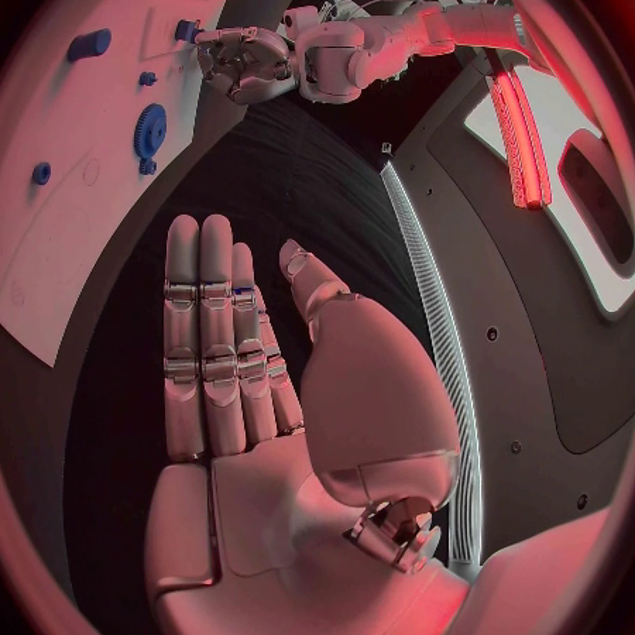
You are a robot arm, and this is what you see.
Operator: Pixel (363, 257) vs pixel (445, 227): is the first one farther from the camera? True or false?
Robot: False
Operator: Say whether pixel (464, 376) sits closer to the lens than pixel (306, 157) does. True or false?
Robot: True
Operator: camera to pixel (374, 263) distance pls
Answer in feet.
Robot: About 4.5 feet.
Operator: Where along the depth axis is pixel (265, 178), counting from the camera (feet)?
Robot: Somewhere near 3.2 feet.
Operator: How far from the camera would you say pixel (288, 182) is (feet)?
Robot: I'd say 3.6 feet.
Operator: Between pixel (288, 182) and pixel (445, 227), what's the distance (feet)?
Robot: 4.9 feet or so.
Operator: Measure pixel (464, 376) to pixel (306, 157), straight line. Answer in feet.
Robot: My estimate is 6.0 feet.
